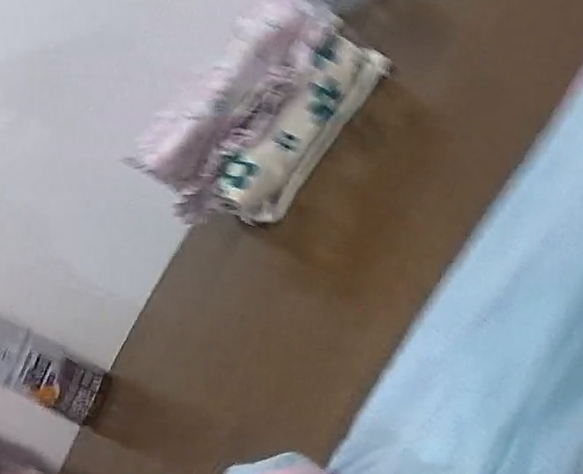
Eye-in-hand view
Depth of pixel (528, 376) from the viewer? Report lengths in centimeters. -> Close to 19 cm.
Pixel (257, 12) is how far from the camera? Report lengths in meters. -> 0.49 m.
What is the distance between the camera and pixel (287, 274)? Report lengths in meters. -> Looks like 0.42 m.
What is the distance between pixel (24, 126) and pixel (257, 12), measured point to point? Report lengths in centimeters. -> About 30 cm, straight-line.
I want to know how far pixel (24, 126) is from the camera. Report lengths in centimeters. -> About 64 cm from the camera.
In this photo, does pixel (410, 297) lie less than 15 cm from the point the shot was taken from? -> No.
